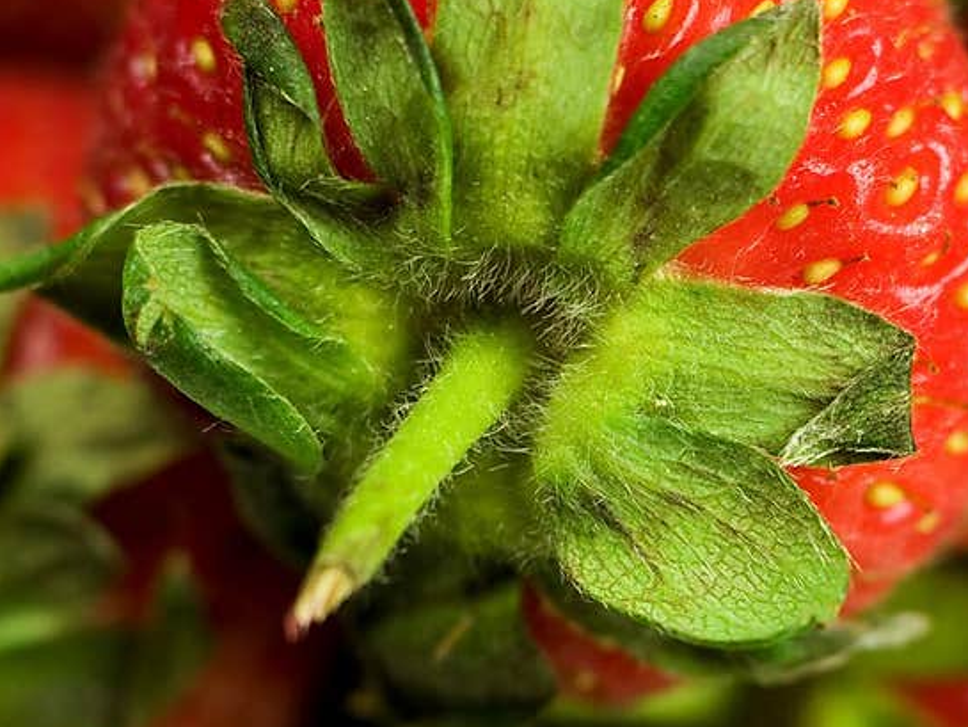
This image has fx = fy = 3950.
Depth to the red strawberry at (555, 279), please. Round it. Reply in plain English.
Depth: 13 centimeters.

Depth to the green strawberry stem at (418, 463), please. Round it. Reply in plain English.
Depth: 13 centimeters.

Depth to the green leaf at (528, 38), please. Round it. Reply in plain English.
Depth: 13 centimeters.

